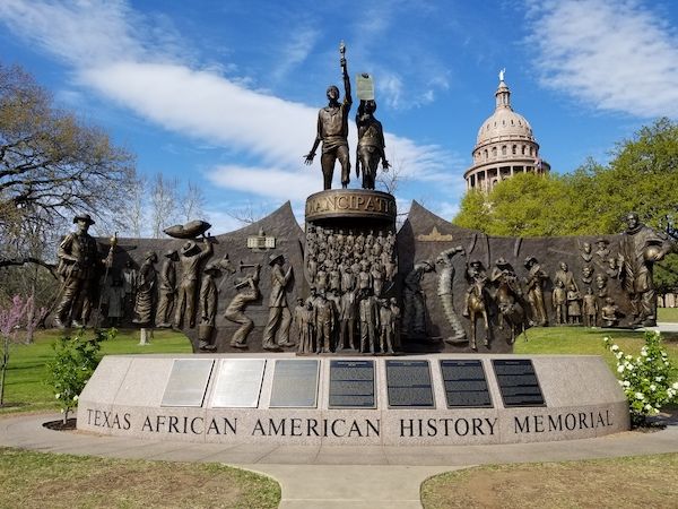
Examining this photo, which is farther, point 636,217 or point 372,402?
point 636,217

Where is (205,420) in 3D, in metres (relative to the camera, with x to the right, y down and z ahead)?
(-2.28, 2.82, 9.12)

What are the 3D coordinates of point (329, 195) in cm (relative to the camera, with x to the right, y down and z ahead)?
(-23, -141, 1273)

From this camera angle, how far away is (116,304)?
1318 cm

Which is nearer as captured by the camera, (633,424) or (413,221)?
(633,424)

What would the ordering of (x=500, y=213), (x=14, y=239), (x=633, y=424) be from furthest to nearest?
1. (x=500, y=213)
2. (x=14, y=239)
3. (x=633, y=424)

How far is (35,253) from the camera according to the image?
28438 mm

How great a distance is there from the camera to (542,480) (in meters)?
6.80

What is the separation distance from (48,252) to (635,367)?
2942 centimetres

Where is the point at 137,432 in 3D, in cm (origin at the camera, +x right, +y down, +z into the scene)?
(-355, 314, 943)

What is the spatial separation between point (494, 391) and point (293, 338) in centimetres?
552

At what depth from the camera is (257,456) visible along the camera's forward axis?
26.1 ft

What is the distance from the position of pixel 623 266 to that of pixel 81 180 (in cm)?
2531

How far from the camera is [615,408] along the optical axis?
10.0 m

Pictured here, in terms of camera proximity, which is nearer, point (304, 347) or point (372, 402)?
point (372, 402)

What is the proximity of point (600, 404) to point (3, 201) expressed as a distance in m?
25.0

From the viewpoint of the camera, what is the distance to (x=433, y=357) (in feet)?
33.1

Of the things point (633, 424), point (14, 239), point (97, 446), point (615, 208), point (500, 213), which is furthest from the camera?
point (500, 213)

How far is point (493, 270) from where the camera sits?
13.8 meters

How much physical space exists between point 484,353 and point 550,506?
762 cm

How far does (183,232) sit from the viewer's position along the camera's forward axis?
13680 mm

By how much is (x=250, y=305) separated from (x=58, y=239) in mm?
17545

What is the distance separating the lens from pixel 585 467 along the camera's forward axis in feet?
24.2
